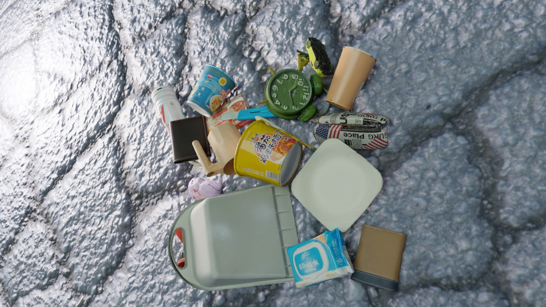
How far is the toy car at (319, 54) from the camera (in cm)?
91.9
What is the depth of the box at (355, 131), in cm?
83.8
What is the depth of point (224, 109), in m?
1.01
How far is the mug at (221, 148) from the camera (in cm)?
94.9
